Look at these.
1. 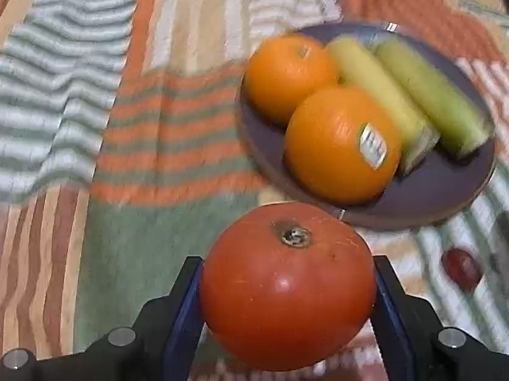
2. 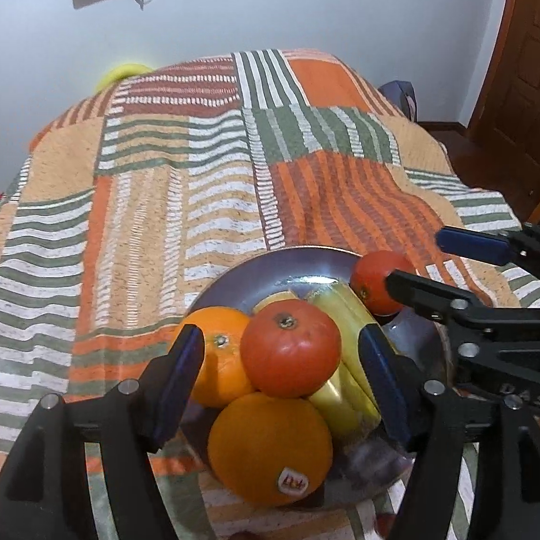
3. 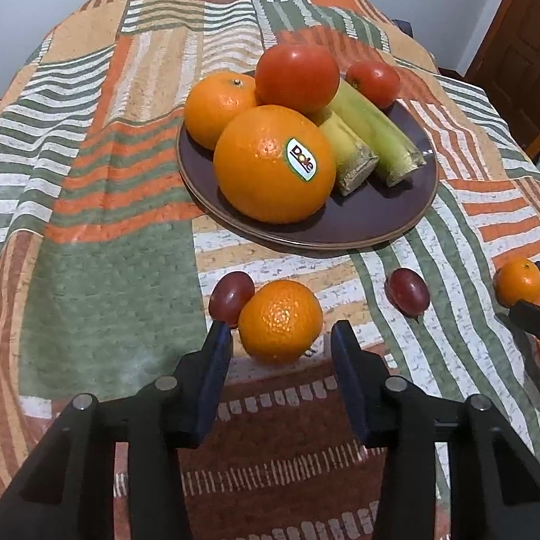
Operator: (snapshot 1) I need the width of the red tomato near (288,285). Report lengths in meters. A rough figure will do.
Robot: 0.05
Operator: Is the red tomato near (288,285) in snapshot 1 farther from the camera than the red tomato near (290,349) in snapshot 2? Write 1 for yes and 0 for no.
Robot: 0
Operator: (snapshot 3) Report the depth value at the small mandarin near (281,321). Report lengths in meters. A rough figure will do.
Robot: 0.11
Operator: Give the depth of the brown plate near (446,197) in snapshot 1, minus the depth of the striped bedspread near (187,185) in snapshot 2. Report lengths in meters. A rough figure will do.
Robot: -0.08
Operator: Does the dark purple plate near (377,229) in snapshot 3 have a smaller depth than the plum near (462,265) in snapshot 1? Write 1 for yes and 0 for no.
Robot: 1
